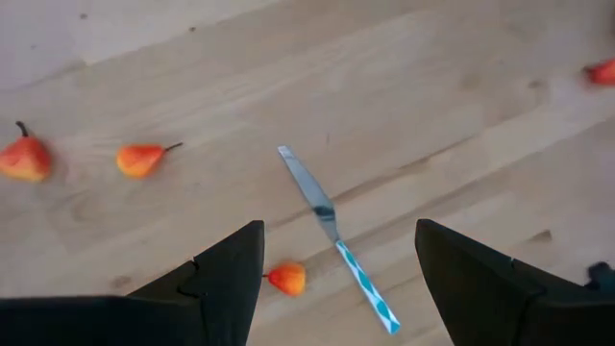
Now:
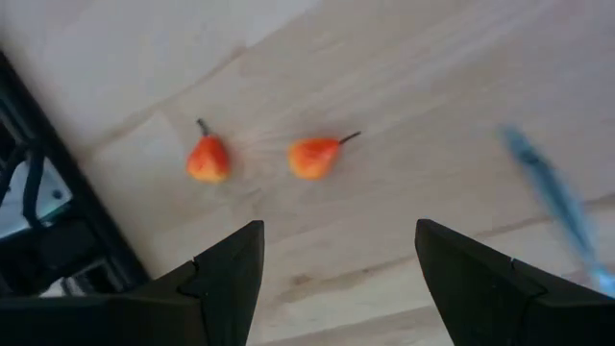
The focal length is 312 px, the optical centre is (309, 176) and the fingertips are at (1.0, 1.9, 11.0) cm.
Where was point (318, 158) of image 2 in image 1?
[145, 158]
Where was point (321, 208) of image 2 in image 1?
[147, 207]
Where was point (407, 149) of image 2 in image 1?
[218, 159]
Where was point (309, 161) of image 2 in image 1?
[136, 160]
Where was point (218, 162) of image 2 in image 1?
[38, 161]
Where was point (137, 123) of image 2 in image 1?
out of view
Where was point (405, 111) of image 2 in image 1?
[216, 131]
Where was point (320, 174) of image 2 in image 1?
[145, 173]
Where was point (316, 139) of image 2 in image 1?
[143, 144]
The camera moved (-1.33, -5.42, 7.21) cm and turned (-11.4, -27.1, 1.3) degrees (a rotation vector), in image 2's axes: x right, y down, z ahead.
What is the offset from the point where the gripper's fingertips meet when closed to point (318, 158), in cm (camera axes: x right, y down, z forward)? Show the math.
Same point in image 1: (145, 158)
Lens distortion: small
Without the rotation = (145, 158) rotated by (11.4, 27.1, -1.3) degrees = (303, 101)
Parallax in y = 101 - 158 = -57 px
Pixels from centre = 101 - 176 = -75 px
Depth = (focal length × move down - pixels from centre × move ahead) / parallax = (312 × (-5.42) - (-75) × 7.21) / (-57) = (-1691.04 - (-540.75)) / (-57) = -1150.29 / (-57) = 20.2 cm
Right of the camera = (x - centre x) × depth / focal length = (318 - 309) × 20.2 / 312 = 0.6 cm
Down from the camera = (y - centre y) × depth / focal length = (158 - 176) × 20.2 / 312 = -1.2 cm
Offset = (right, down, depth) - fingertips = (0.6, -1.2, 20.2) - (1.0, 1.9, 11.0) = (-0.4, -3.1, 9.2) cm
Between the fingers? no
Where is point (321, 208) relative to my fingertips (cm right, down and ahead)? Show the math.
Same point in image 1: (147, 207)
Lens distortion: small
Without the rotation = (147, 207) rotated by (11.4, 27.1, -1.3) degrees = (308, 145)
Parallax in y = 145 - 208 = -63 px
Pixels from centre = 145 - 176 = -31 px
Depth = (focal length × move down - pixels from centre × move ahead) / parallax = (312 × (-5.42) - (-31) × 7.21) / (-63) = (-1691.04 - (-223.51)) / (-63) = -1467.53 / (-63) = 23.3 cm
Right of the camera = (x - centre x) × depth / focal length = (321 - 309) × 23.3 / 312 = 0.9 cm
Down from the camera = (y - centre y) × depth / focal length = (208 - 176) × 23.3 / 312 = 2.4 cm
Offset = (right, down, depth) - fingertips = (0.9, 2.4, 23.3) - (1.0, 1.9, 11.0) = (-0.1, 0.5, 12.3) cm
Between the fingers? no
